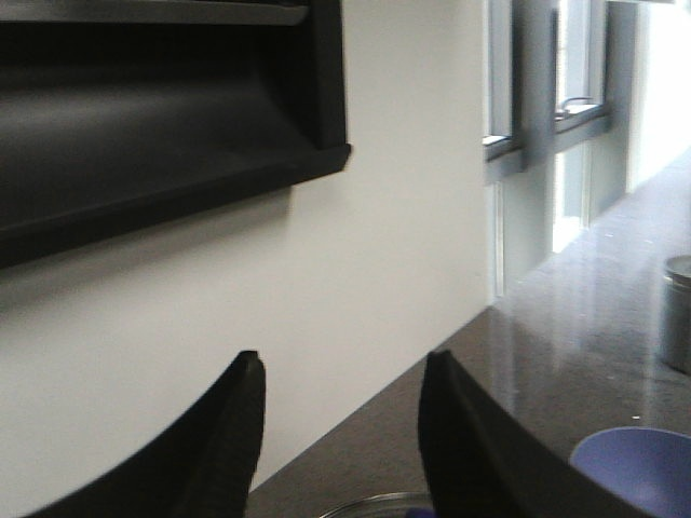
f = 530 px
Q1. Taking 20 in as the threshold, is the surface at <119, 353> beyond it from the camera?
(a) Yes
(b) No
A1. b

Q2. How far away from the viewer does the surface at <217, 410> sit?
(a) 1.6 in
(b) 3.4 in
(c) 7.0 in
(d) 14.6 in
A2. b

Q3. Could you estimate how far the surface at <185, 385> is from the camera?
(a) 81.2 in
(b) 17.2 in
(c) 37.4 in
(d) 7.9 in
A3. b

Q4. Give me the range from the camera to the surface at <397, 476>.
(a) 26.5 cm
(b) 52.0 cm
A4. b

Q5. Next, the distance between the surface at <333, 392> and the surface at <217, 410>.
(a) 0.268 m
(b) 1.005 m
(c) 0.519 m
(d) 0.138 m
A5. c

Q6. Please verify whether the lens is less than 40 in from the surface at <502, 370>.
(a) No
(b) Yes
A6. b

